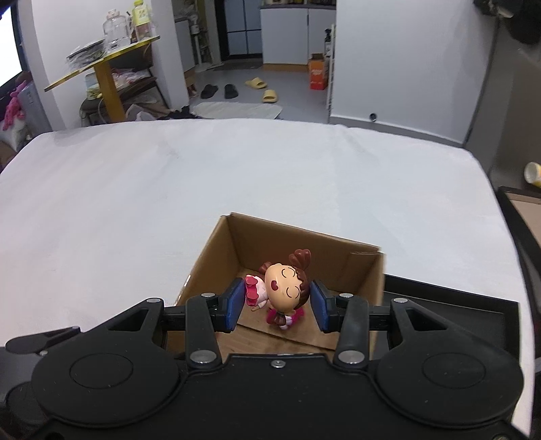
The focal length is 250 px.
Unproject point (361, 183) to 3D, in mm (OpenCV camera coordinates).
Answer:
(148, -72, 426)

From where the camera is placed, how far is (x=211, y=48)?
102.60 inches

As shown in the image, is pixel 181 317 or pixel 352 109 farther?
pixel 352 109

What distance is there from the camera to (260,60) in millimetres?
2619

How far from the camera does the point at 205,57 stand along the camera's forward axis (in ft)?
8.73

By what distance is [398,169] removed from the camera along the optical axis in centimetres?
45.0

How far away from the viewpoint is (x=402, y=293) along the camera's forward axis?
0.909 feet

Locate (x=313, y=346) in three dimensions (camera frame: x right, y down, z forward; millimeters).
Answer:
(38, 128, 242)

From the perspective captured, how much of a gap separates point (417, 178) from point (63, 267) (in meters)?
0.69

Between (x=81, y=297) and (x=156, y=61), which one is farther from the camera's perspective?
(x=156, y=61)

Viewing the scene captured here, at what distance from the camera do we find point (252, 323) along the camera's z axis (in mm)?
259

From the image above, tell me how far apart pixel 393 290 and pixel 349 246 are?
0.12m

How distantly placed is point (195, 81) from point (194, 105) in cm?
73.8

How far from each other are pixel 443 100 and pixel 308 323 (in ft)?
5.04

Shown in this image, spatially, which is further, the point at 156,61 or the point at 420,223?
the point at 156,61

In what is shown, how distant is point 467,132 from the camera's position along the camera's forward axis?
1.21 metres

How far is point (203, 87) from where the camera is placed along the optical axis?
2.09 metres

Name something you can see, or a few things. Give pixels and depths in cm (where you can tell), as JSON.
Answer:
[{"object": "open cardboard box", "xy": [216, 257], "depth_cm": 23.5}, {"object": "table", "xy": [237, 176], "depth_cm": 45.6}, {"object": "doll", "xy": [284, 288], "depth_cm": 13.0}, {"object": "yellow cup", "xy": [533, 173]}, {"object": "black tray", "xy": [440, 298], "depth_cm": 25.9}]
